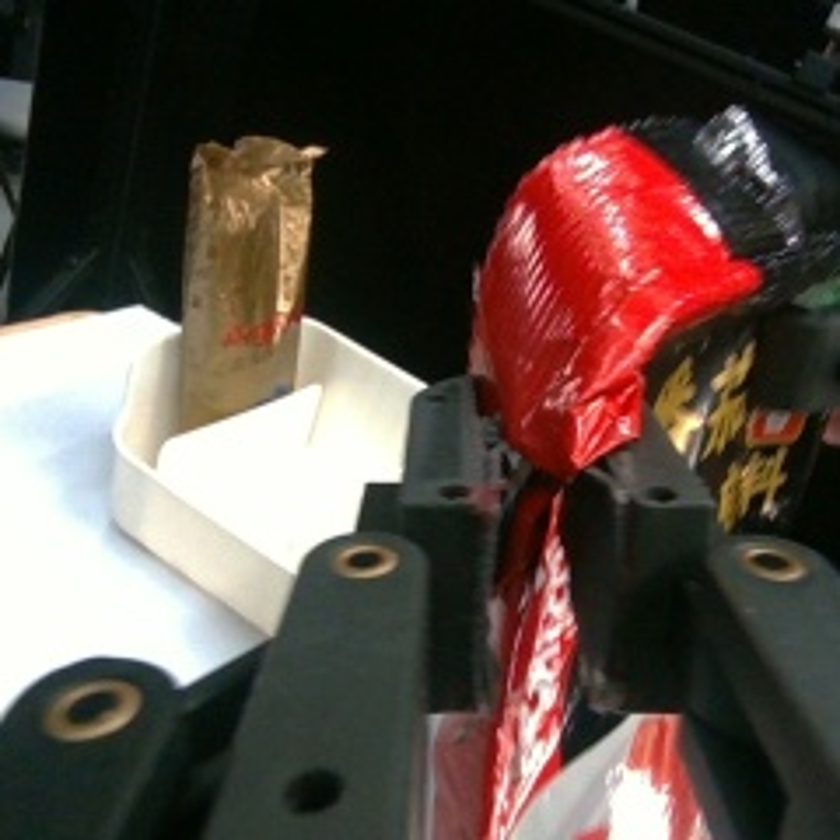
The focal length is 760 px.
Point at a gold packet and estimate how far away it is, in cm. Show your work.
Pixel: (246, 180)
Opposite edges: (227, 416), (258, 138)
Span in the image = sqrt((258 - 227)^2 + (416 - 138)^2) = 280 px
Actual span: about 13.6 cm
Depth = focal length * actual span / span in the image = 760 * 13.6 / 280 = 36.9 cm
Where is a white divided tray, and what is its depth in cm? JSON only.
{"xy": [236, 491], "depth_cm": 40.6}
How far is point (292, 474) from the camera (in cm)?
44.5
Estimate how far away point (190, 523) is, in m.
0.34
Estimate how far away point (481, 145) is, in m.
0.95
